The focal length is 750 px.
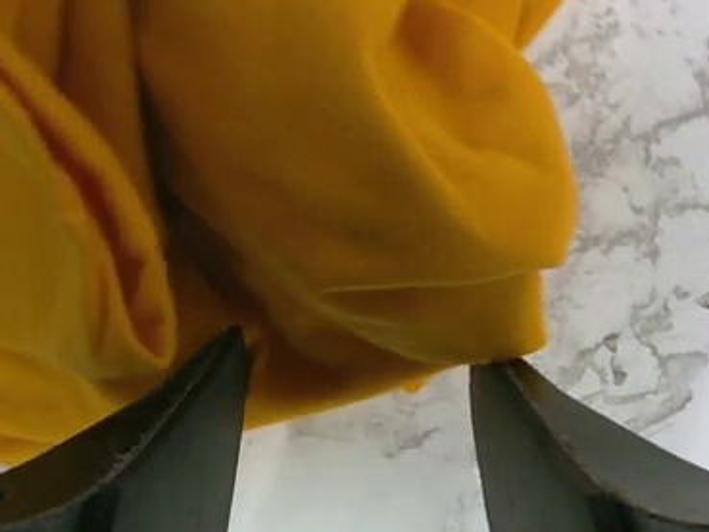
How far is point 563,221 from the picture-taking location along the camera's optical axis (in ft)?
0.39

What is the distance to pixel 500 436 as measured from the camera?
0.12 m

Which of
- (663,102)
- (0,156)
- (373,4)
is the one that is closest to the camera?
(373,4)

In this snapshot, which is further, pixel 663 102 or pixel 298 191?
pixel 663 102

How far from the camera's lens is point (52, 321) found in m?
0.13

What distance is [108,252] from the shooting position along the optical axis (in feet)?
0.39

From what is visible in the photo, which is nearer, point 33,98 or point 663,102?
point 33,98

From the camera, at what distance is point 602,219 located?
7.34 inches

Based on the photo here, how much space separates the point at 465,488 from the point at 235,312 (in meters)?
0.08

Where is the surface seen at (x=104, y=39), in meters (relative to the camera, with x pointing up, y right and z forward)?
(0.035, -0.039, 0.116)

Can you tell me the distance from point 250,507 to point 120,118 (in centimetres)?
11.2

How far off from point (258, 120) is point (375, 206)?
22 millimetres

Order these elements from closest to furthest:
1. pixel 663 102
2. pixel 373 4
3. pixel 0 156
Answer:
pixel 373 4 → pixel 0 156 → pixel 663 102

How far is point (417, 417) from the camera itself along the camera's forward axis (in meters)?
0.19

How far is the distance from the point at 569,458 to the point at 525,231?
4.0cm

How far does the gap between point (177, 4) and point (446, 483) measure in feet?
0.43

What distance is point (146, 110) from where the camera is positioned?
0.12 m

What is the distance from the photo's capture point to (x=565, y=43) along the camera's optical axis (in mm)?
184

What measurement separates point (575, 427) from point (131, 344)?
0.226 feet

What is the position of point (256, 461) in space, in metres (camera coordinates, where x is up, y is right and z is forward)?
(-0.050, -0.025, 0.192)

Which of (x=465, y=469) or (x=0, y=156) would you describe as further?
(x=465, y=469)

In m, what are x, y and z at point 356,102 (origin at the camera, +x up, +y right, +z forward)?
(0.024, 0.000, 0.108)

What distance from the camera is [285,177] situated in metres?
0.12
